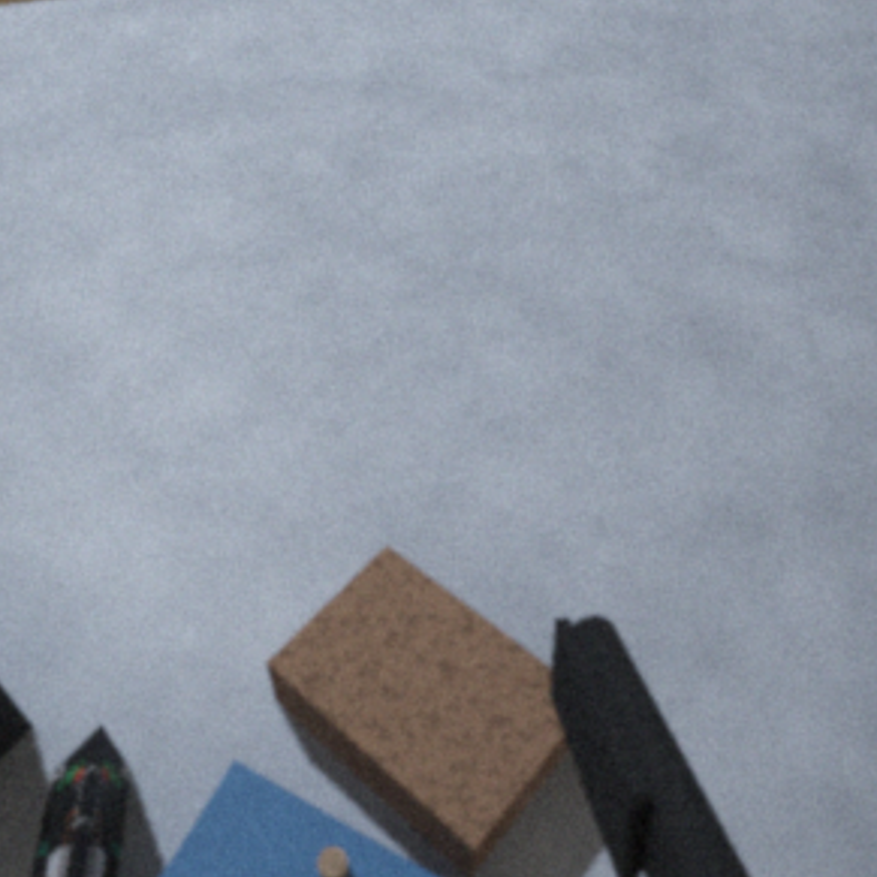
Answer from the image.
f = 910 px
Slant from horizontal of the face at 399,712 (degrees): 0
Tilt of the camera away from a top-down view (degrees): 39
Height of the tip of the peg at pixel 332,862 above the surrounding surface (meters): 0.012
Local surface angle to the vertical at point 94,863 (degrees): 1
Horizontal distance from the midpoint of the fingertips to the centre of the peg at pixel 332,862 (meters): 0.043
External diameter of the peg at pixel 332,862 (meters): 0.011
